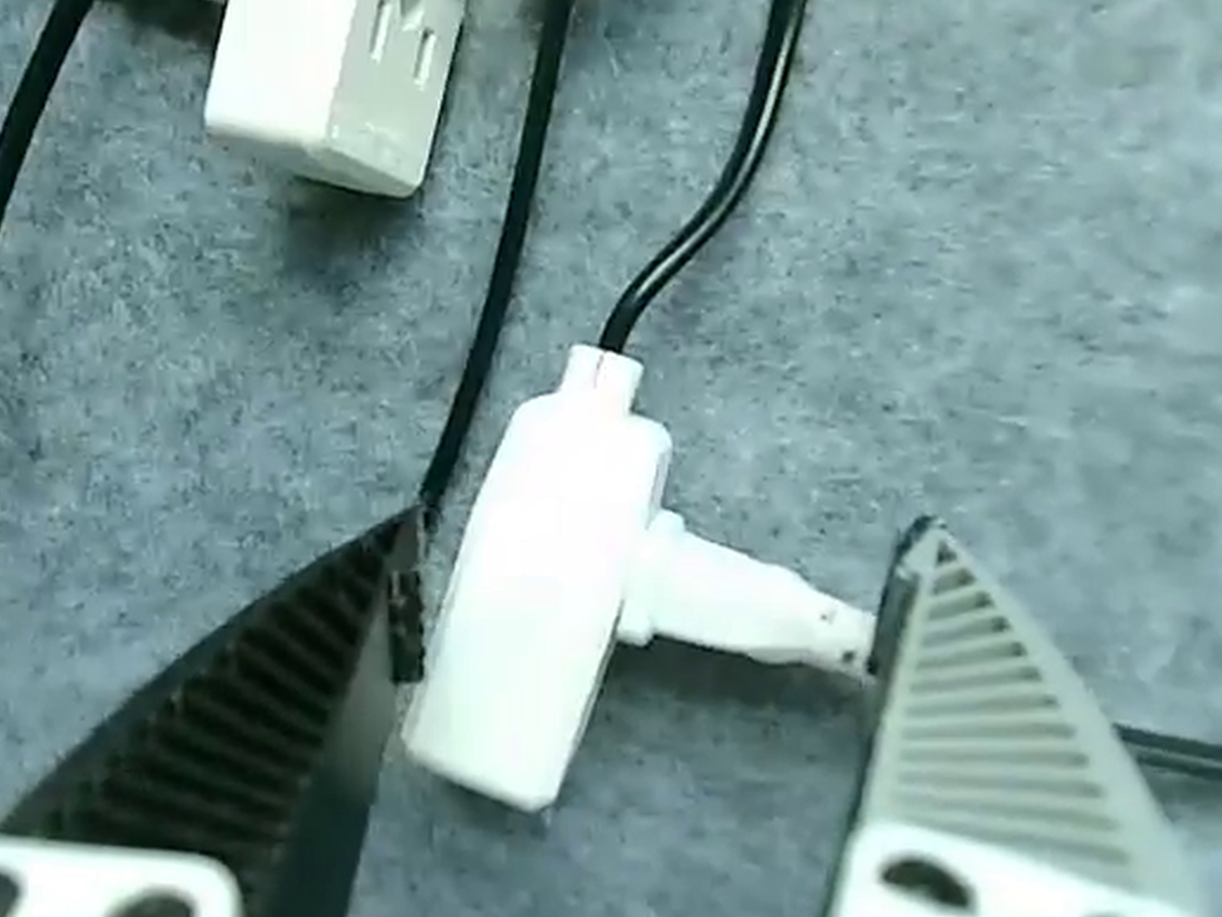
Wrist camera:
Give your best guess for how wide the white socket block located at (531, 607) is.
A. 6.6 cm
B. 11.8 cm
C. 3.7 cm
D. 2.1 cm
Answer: D. 2.1 cm
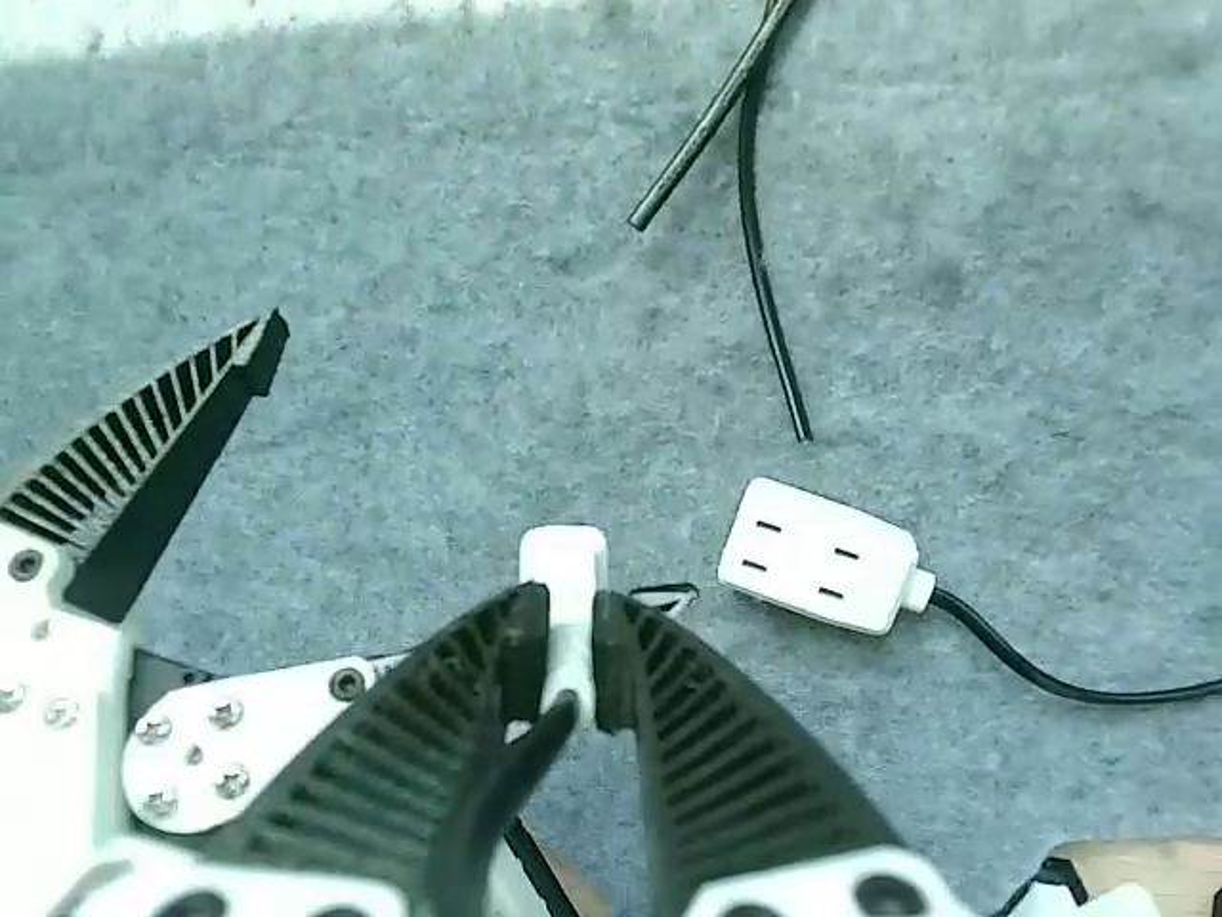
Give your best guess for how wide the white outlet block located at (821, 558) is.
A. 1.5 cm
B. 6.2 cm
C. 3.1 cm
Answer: C. 3.1 cm
